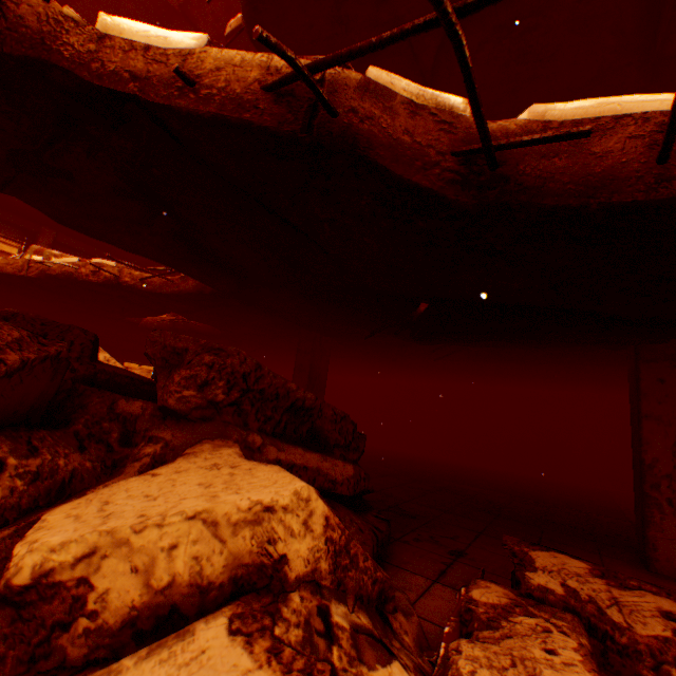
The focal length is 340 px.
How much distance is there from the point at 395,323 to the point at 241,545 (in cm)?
317

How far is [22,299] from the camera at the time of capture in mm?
7625

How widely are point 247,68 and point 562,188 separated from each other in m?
1.37

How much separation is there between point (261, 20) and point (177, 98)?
3.58 m

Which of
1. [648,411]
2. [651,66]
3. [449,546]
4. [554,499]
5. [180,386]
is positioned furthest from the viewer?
[554,499]

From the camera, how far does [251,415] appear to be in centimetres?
224

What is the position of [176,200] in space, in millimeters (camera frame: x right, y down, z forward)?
(-1169, -1000, 2453)

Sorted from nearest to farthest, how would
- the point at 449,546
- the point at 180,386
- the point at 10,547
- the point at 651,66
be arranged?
the point at 10,547 < the point at 180,386 < the point at 449,546 < the point at 651,66

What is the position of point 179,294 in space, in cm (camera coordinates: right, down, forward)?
(-242, -67, 514)

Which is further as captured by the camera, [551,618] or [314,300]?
[314,300]

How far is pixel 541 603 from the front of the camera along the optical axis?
1.46m

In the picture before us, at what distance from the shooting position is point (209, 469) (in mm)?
1503

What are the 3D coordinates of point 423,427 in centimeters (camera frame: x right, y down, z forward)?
(318, 333, 1262)

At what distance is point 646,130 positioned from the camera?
121 centimetres

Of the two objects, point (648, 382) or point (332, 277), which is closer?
point (332, 277)

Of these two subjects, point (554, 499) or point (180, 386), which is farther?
point (554, 499)

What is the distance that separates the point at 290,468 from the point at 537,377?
858 cm

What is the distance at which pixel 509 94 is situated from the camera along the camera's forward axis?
4.70 meters

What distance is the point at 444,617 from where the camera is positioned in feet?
6.77

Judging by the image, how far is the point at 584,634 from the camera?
1.27 meters

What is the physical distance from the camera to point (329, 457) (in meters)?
2.52

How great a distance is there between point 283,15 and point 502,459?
12.0 meters

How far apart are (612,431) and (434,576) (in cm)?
1005
